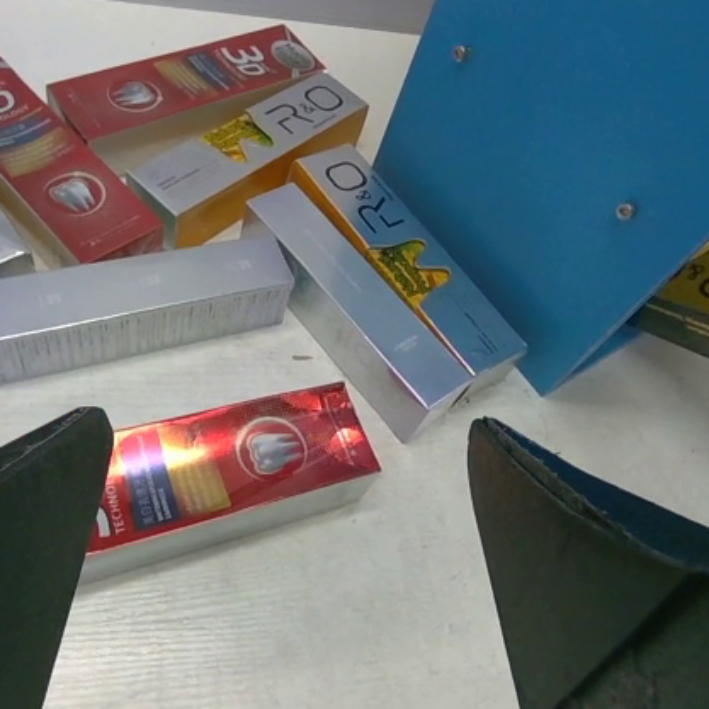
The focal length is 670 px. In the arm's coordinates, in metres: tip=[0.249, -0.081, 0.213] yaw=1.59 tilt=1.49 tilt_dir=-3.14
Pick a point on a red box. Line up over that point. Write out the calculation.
Red box: at (38, 167)
Going straight down, the gripper lands at: (209, 626)
Error right in the picture ≈ -0.128 m
Error up in the picture ≈ 0.238 m
Picture right, in the arm's axes = (cos(yaw), sin(yaw)) = (cos(1.59), sin(1.59)) = (-0.019, 1.000)
Picture up, in the arm's axes = (-sin(yaw), cos(yaw)) = (-1.000, -0.019)
Move = error right × picture right + error up × picture up = -0.128 × (-0.019, 1.000) + 0.238 × (-1.000, -0.019) = (-0.236, -0.133) m
Goal = tip + move = (0.249, -0.081) + (-0.236, -0.133) = (0.013, -0.214) m
Length of the move = √((-0.236)² + (-0.133)²) = 0.271 m
Lined up before moving (within 0.02 m)? 0.271 ≥ 0.02, so no
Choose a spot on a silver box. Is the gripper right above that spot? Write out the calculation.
Silver box: at (58, 320)
Going straight down, the gripper lands at: (209, 626)
Error right in the picture ≈ -0.093 m
Error up in the picture ≈ 0.129 m
Picture right, in the arm's axes = (cos(yaw), sin(yaw)) = (cos(1.59), sin(1.59)) = (-0.019, 1.000)
Picture up, in the arm's axes = (-sin(yaw), cos(yaw)) = (-1.000, -0.019)
Move = error right × picture right + error up × picture up = -0.093 × (-0.019, 1.000) + 0.129 × (-1.000, -0.019) = (-0.127, -0.095) m
Goal = tip + move = (0.249, -0.081) + (-0.127, -0.095) = (0.122, -0.176) m
Length of the move = √((-0.127)² + (-0.095)²) = 0.159 m
Lined up (within 0.02 m)? 0.159 ≥ 0.02, so no
